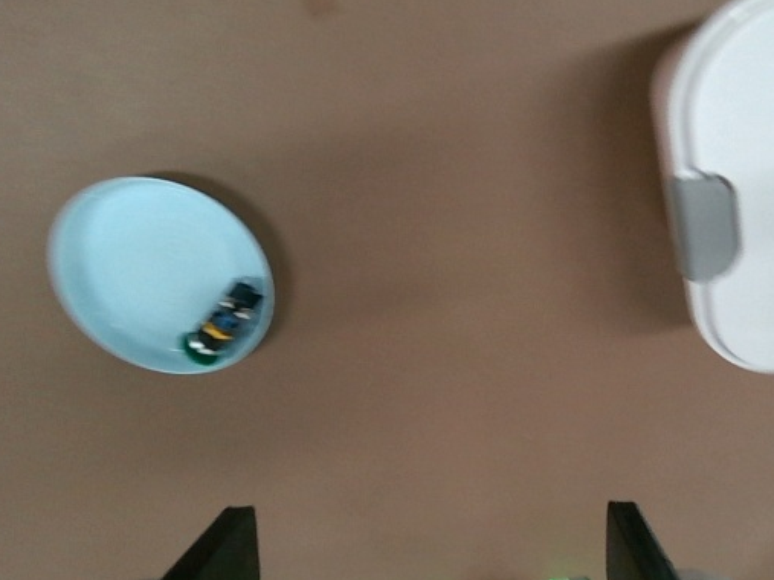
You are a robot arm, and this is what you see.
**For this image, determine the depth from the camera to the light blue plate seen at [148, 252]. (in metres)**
0.513m.

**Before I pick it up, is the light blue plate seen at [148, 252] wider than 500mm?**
No.

